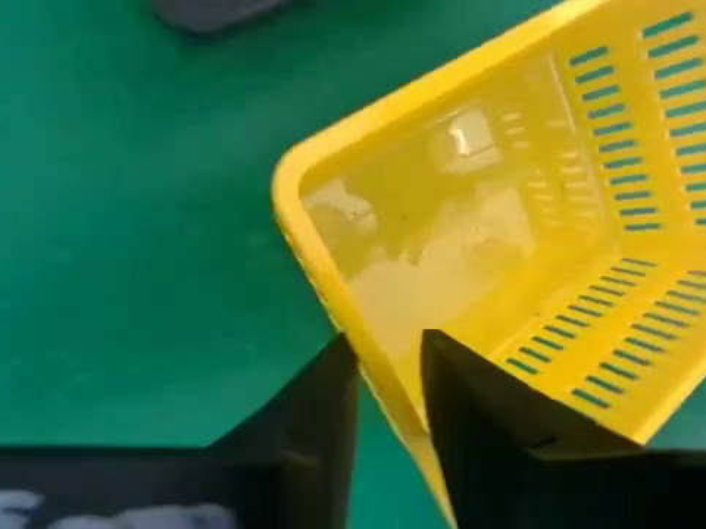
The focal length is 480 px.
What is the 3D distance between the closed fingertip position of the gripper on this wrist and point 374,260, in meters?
0.042

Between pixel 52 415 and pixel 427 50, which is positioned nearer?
pixel 52 415

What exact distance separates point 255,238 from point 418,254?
0.168 ft

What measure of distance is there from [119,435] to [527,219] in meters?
0.146

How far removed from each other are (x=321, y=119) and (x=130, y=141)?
0.054m

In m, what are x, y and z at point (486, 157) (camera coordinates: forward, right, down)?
(0.159, 0.044, -0.035)

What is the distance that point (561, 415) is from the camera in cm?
6.7

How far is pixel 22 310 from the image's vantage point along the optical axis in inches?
4.45

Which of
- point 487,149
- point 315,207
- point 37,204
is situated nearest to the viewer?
point 37,204

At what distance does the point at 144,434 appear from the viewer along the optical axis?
12.8cm

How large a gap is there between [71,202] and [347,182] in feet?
0.237

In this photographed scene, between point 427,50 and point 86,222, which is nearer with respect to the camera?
point 86,222

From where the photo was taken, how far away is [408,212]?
0.489 feet

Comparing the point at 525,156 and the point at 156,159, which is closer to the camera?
the point at 156,159

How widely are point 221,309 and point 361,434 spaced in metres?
0.064

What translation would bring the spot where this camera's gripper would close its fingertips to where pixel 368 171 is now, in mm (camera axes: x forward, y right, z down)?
(32, -4, -46)

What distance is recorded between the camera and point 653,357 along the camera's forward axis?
0.137 metres

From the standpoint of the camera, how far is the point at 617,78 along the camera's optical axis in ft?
0.512

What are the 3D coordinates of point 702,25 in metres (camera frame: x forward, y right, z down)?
(0.133, 0.096, -0.066)

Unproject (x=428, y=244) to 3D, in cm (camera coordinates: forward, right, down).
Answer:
(15.4, 2.4, -0.6)

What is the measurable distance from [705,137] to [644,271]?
0.046 metres

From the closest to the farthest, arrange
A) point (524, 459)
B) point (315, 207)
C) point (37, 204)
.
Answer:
point (524, 459)
point (37, 204)
point (315, 207)

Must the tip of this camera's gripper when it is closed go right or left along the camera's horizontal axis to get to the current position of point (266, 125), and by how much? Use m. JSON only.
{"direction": "left", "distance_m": 0.033}

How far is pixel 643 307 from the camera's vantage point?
0.154 meters

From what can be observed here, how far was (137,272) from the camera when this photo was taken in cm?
12.4

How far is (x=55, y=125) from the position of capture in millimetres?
113

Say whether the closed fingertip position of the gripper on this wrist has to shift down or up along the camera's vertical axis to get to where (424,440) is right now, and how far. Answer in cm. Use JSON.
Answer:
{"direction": "down", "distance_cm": 2.0}
